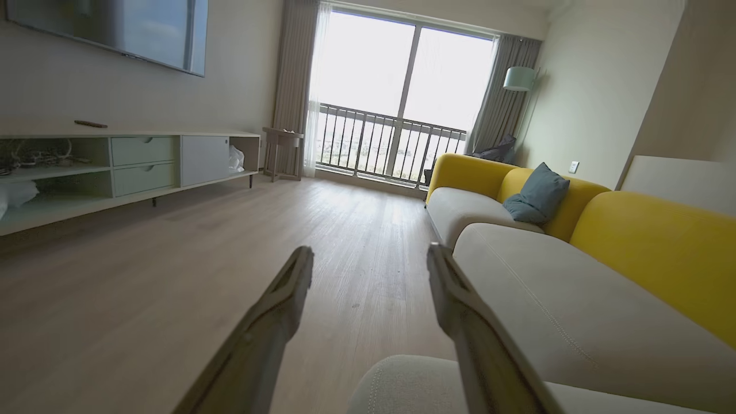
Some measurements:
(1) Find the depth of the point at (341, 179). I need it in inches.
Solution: 141.0in.
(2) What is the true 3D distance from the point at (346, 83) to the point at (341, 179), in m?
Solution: 1.150m.
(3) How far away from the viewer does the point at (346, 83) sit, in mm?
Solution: 3372mm.
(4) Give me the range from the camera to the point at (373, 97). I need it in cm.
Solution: 339.6cm.
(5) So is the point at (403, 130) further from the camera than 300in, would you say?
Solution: No.
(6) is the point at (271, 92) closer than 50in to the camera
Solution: No.
